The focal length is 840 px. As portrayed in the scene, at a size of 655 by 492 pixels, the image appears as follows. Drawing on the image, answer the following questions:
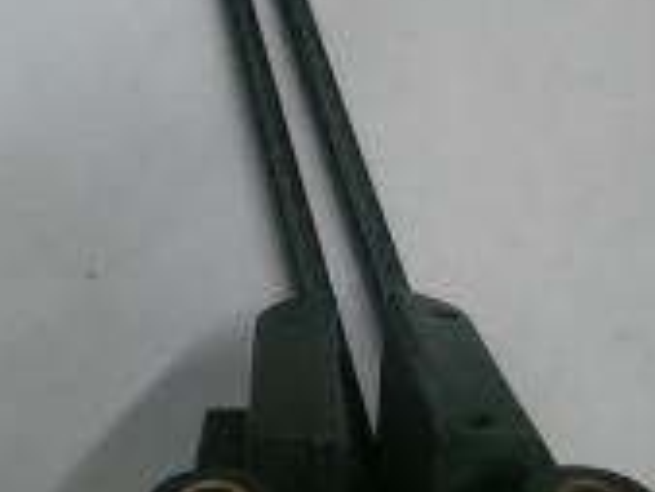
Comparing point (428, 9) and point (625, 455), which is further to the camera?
point (428, 9)

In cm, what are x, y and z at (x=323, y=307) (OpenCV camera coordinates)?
(-0.1, 0.7, 9.4)

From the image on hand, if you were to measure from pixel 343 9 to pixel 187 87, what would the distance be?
31 mm

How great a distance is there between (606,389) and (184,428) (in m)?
0.06

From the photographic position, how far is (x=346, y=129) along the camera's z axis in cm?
13.2

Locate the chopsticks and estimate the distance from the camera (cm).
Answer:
(280, 137), 12.9 cm

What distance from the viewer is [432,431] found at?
0.08 metres

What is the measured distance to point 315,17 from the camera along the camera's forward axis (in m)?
0.14

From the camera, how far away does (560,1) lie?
0.15 m

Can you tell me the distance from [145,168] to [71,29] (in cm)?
2.8

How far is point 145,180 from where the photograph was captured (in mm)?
123

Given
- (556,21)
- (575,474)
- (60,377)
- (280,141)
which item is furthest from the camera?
(556,21)

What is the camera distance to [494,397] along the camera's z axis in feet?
0.26

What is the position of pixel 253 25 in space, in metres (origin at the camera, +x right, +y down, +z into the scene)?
(-0.012, -0.035, 0.138)

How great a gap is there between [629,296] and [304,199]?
5.2 cm

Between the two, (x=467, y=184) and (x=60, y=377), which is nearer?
(x=60, y=377)

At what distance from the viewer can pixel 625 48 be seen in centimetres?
15.2

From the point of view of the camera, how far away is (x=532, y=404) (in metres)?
0.12
